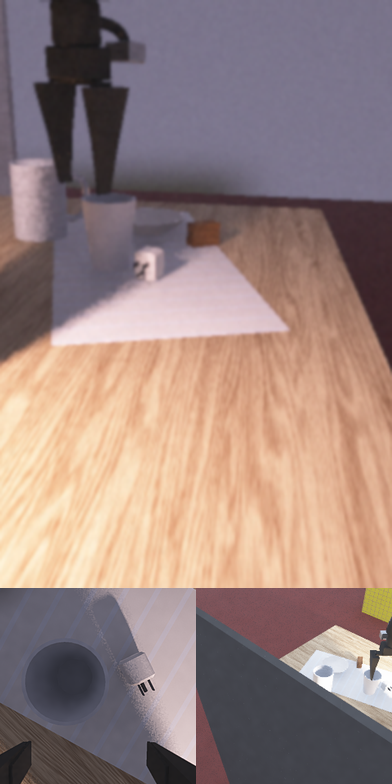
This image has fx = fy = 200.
i need the depth for the charger at (138, 670)
Answer in a sentence.

Looking through the camera, the charger at (138, 670) is about 8.5 in away.

From this vantage point, how far off is the spot at pixel (15, 704)? Answer in a sentence.

The distance from the camera to the spot at pixel (15, 704) is 10.0 in.

I need to know if the spot at pixel (3, 604) is closer than 21 in to the camera.

Yes.

Estimate the true distance between the spot at pixel (131, 644) and the charger at (138, 670). Answer in a sentence.

Taking depth into account, the spot at pixel (131, 644) and the charger at (138, 670) are 1.9 in apart.

Measure the straight-line distance from the spot at pixel (3, 604) to the spot at pixel (53, 770). Answer in a sentence.

In the real scene, the spot at pixel (3, 604) and the spot at pixel (53, 770) are separated by 8.5 in, point to point.

Say how far the spot at pixel (15, 704) is from the spot at pixel (49, 591). Answer in a sentence.

The straight-line distance between the spot at pixel (15, 704) and the spot at pixel (49, 591) is 5.7 in.

